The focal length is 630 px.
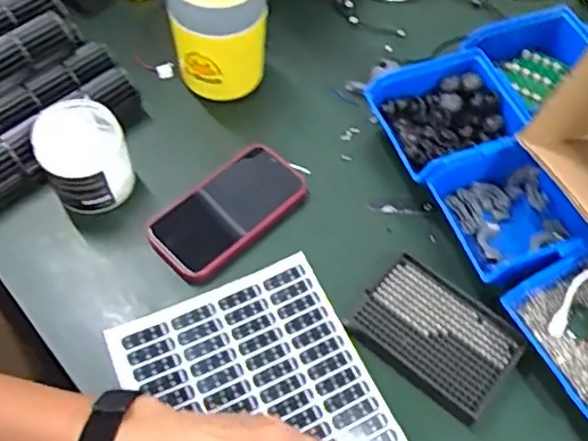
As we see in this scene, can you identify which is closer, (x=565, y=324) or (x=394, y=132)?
(x=565, y=324)

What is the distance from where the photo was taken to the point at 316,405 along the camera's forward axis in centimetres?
51.9

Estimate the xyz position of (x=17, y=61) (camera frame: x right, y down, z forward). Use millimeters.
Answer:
(-269, -155, 628)

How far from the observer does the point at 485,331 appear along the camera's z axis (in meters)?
0.548

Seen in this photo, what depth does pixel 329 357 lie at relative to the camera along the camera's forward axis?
0.541 metres

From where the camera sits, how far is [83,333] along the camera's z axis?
1.850ft

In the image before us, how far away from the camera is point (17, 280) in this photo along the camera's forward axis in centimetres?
59.0

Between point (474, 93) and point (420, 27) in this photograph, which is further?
point (420, 27)

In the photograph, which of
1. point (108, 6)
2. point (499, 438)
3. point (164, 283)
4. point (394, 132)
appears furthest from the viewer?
point (108, 6)

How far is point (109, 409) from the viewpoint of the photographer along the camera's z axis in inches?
16.36

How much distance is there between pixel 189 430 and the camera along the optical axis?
0.408 m

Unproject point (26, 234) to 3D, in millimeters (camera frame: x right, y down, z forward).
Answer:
(-252, 13, 607)

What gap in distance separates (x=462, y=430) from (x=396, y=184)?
0.802 ft

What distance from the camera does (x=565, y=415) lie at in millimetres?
521

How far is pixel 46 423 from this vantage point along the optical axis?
0.419 meters

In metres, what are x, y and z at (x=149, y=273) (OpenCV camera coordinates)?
(-0.132, 0.048, 0.585)

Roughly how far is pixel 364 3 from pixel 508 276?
42.3 centimetres

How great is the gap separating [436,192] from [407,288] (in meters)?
0.099

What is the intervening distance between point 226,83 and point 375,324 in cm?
30.1

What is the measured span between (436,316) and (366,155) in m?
0.193

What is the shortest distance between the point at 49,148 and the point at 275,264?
232mm

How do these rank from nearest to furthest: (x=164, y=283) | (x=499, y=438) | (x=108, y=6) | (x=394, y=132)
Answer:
(x=499, y=438), (x=164, y=283), (x=394, y=132), (x=108, y=6)

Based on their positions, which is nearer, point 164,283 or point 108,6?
point 164,283
